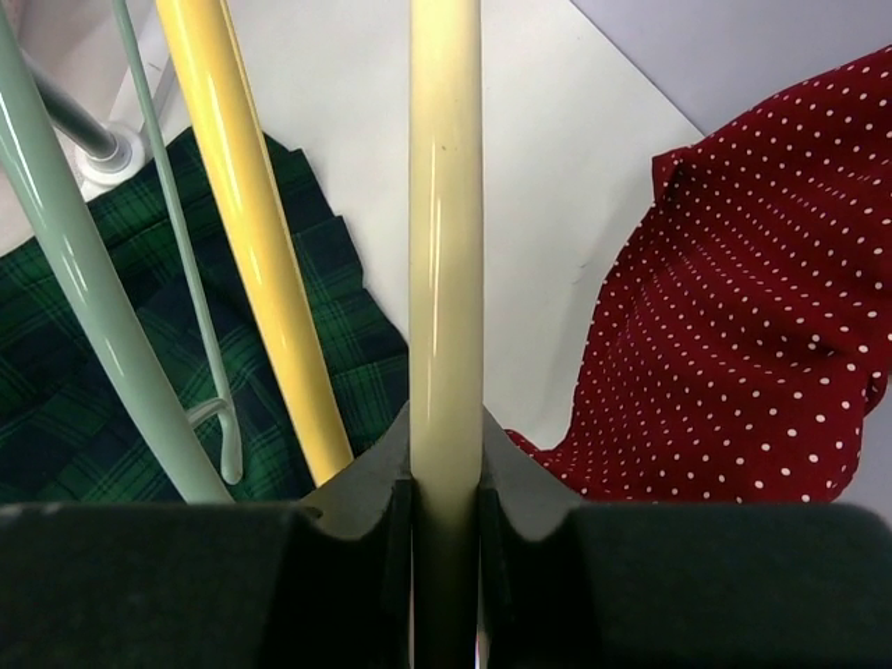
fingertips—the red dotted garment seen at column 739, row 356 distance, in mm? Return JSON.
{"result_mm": 200}

